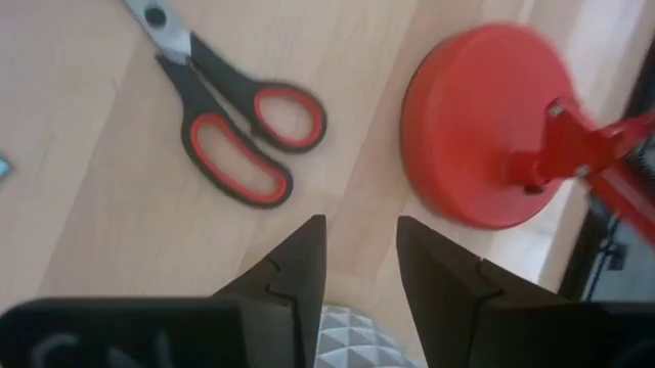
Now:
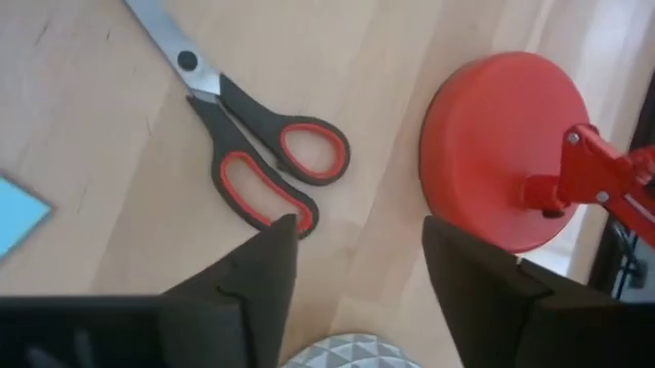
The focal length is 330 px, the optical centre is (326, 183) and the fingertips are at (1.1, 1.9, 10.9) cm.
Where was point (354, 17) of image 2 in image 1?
out of view
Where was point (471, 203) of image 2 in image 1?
[451, 180]
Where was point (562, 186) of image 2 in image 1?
[542, 161]
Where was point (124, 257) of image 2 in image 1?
[89, 220]
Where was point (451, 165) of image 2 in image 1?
[432, 137]
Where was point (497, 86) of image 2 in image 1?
[482, 56]
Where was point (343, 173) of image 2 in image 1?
[319, 141]
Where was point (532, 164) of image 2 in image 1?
[515, 138]
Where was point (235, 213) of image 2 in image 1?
[207, 180]
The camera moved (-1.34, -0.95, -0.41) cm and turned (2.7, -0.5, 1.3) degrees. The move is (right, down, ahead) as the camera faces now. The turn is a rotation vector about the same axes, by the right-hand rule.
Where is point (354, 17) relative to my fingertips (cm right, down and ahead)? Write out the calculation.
Match in image 1: out of view, so can't triangulate
Depth: about 21.6 cm
Right of the camera = (x - centre x) * depth / focal length = (354 - 326) * 21.6 / 330 = 1.8 cm
Down from the camera = (y - centre y) * depth / focal length = (17 - 183) * 21.6 / 330 = -10.9 cm
Offset = (right, down, depth) - fingertips = (1.8, -10.9, 21.6) - (1.1, 1.9, 10.9) = (0.7, -12.8, 10.7) cm
Between the fingers? no
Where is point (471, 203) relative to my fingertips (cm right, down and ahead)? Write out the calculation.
Match in image 1: (451, 180)
Lens distortion: small
Corrected for the turn = (451, 180) rotated by (-2.7, 0.5, -1.3) degrees = (454, 193)
Shift in x = 454 - 471 = -17 px
Pixels from centre = 454 - 326 = 128 px
Depth = (focal length * move right - pixels from centre * move ahead) / shift = (330 * (-1.34) - 128 * (-0.41)) / (-17) = (-442.2 - (-52.48)) / (-17) = -389.72 / (-17) = 22.9 cm
Right of the camera = (x - centre x) * depth / focal length = (471 - 326) * 22.9 / 330 = 10.1 cm
Down from the camera = (y - centre y) * depth / focal length = (203 - 183) * 22.9 / 330 = 1.4 cm
Offset = (right, down, depth) - fingertips = (10.1, 1.4, 22.9) - (1.1, 1.9, 10.9) = (9.0, -0.5, 12.0) cm
Between the fingers? no
